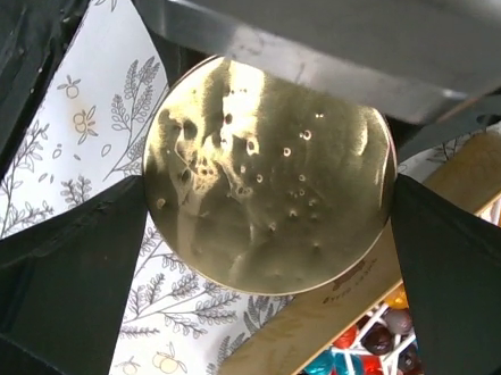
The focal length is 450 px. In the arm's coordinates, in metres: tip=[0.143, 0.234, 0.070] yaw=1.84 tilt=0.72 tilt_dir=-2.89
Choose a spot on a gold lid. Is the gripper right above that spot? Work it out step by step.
Gold lid: at (268, 172)
Going straight down, the gripper lands at: (268, 186)
Gap right in the image ≈ 0.000 m
Gap up in the image ≈ 0.006 m
Image right, in the arm's axes = (cos(yaw), sin(yaw)) = (cos(1.84), sin(1.84)) = (-0.266, 0.964)
Image up, in the arm's axes = (-sin(yaw), cos(yaw)) = (-0.964, -0.266)
Move = gap right × image right + gap up × image up = 0.000 × (-0.266, 0.964) + 0.006 × (-0.964, -0.266) = (-0.006, -0.002) m
Target = tip + move = (0.143, 0.234) + (-0.006, -0.002) = (0.137, 0.232) m
Distance to move = √((-0.006)² + (-0.002)²) = 0.006 m
Lined up (within 0.02 m)? 0.006 < 0.02, so yes
